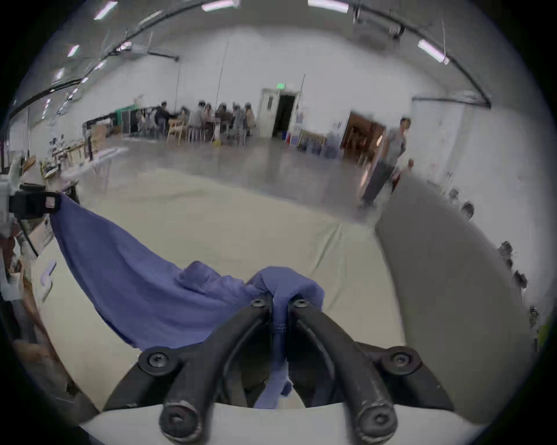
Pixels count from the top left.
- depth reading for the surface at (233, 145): 14 feet
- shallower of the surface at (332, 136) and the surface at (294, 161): The surface at (294, 161)
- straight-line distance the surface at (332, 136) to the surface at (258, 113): 10 feet
